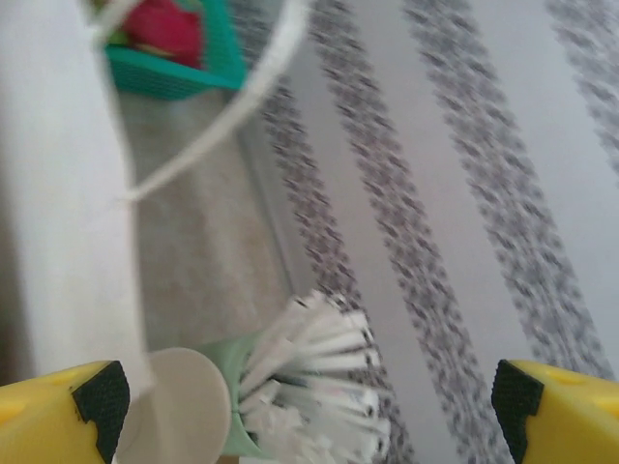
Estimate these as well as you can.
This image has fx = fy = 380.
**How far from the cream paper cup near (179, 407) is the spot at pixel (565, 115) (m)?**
Roughly 0.479 meters.

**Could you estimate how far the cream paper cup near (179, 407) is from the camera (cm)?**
28.9 centimeters from the camera.

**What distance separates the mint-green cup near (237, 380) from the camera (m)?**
I'd estimate 0.294 meters.

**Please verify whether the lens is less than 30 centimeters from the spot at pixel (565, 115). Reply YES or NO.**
NO.

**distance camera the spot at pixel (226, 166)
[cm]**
Around 58.6 centimeters.

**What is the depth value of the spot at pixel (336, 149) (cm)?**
Roughly 56.9 centimeters.

